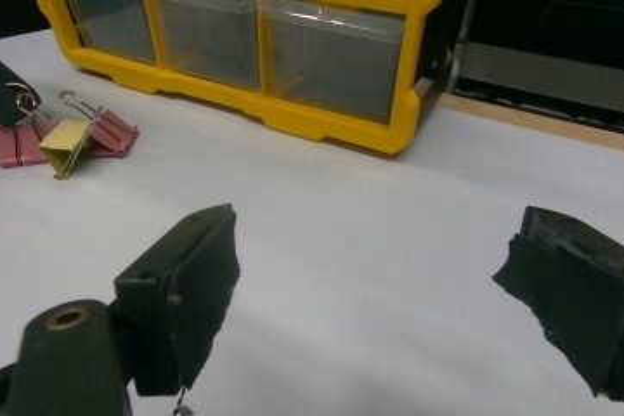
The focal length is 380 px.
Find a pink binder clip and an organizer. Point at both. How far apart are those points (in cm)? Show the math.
Pink binder clip: pixel (14, 139), depth ≈ 27.1 cm
Organizer: pixel (304, 63), depth ≈ 30.1 cm
Difference across the image ≈ 21.7 cm
Depth difference = 30.1 - 27.1 = 3.0 cm
Total distance = √(difference across the image² + depth difference²) = √(21.7² + 3.0²) = 21.9 cm
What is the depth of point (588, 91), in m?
1.450
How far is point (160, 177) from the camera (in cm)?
26.9
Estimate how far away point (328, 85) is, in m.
0.302
